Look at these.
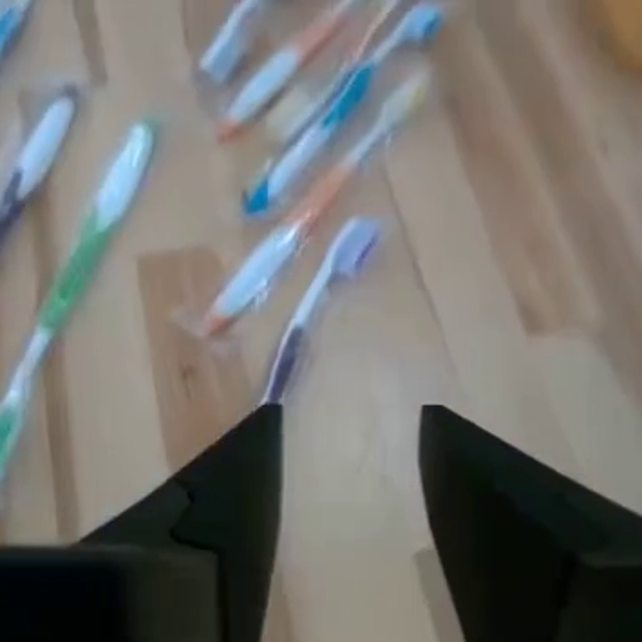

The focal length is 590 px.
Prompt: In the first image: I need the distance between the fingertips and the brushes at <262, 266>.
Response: 16.5cm

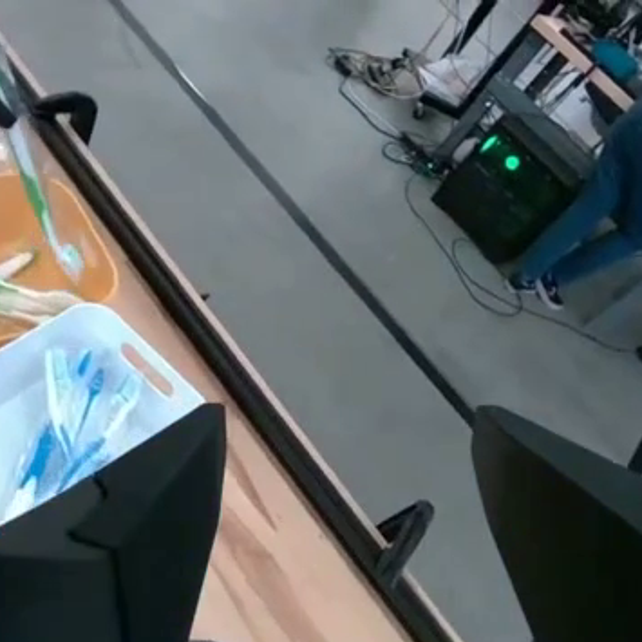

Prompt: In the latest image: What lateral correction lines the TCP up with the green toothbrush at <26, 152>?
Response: left 18.3cm

